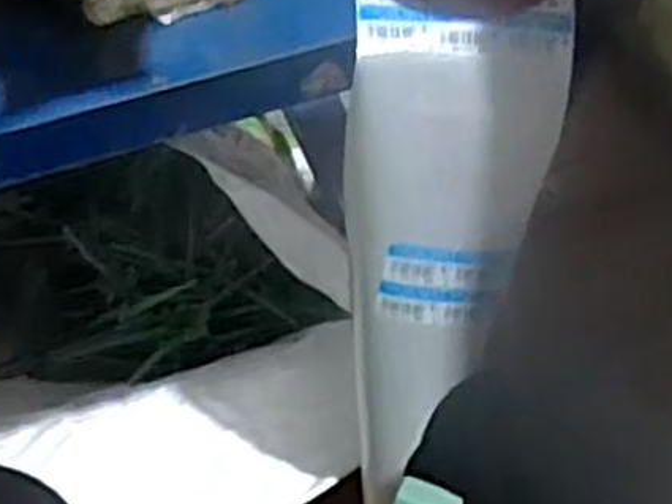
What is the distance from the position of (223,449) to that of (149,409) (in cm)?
9.3

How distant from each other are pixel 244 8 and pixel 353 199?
0.12 m

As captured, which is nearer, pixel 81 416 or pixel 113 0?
pixel 113 0

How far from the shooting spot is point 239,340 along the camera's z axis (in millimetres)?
935

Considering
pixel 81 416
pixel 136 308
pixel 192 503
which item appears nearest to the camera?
pixel 192 503

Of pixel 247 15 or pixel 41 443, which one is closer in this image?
pixel 247 15

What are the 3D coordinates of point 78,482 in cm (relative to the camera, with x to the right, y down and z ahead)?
(-19.5, 17.6, 76.2)

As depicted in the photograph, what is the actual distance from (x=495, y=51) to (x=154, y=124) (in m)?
0.18

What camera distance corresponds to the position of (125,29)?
0.51m

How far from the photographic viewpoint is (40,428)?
32.68 inches

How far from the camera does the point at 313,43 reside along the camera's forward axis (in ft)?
1.68

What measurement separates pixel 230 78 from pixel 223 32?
0.080ft

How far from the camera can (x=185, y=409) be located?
0.84 meters

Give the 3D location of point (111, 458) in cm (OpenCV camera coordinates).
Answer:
(-17.5, 16.3, 78.9)

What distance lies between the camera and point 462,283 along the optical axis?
0.59m

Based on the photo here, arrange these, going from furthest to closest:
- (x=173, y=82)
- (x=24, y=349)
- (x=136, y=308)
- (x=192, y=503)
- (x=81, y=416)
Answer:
(x=24, y=349), (x=136, y=308), (x=81, y=416), (x=192, y=503), (x=173, y=82)

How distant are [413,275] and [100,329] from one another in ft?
1.57

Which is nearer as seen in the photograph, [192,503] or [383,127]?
[383,127]

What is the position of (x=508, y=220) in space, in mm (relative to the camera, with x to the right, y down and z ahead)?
(91, -18, 570)

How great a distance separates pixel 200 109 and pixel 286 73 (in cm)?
4.9

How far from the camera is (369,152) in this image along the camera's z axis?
54.1 centimetres

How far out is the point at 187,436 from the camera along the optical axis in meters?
0.81

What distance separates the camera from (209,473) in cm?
76.5
